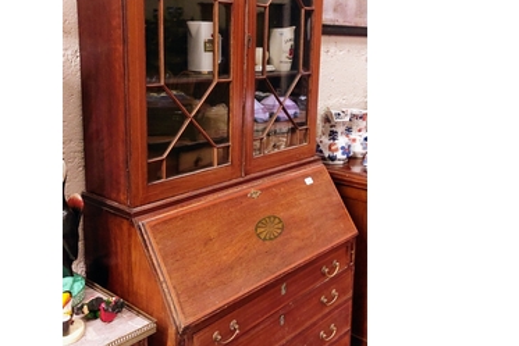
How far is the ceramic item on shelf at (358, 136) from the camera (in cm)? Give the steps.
Endpoints: (358, 108), (358, 157)
Actual size: about 20.7 cm
Apparent size = 157 - 108 = 49 px
Focal length: about 490 px
Depth = focal length * actual size / apparent size = 490 * 20.7 / 49 = 207.0 cm
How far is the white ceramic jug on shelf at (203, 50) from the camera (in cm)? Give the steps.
Endpoints: (203, 21), (204, 73)
Actual size: about 14.1 cm
Apparent size = sqrt((204 - 203)^2 + (73 - 21)^2) = 52 px
Depth = focal length * actual size / apparent size = 490 * 14.1 / 52 = 132.9 cm
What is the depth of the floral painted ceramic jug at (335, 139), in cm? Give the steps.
Endpoints: (334, 110), (333, 163)
Actual size: about 22.3 cm
Apparent size = sqrt((334 - 333)^2 + (163 - 110)^2) = 53 px
Depth = focal length * actual size / apparent size = 490 * 22.3 / 53 = 206.2 cm
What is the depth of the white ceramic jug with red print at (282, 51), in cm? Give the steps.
Endpoints: (282, 27), (280, 71)
Actual size: about 13.9 cm
Apparent size = sqrt((282 - 280)^2 + (71 - 27)^2) = 44 px
Depth = focal length * actual size / apparent size = 490 * 13.9 / 44 = 154.8 cm
